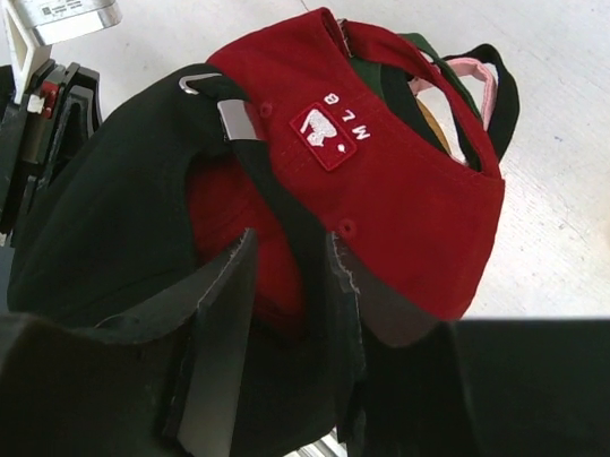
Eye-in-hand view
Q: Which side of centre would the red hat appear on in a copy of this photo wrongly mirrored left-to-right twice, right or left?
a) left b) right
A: b)
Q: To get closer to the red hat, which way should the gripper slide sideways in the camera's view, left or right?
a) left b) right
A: b)
